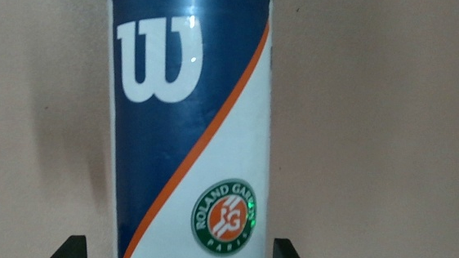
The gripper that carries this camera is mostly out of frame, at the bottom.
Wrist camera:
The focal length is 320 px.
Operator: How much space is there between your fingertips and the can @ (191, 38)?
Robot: About 111mm straight-line.
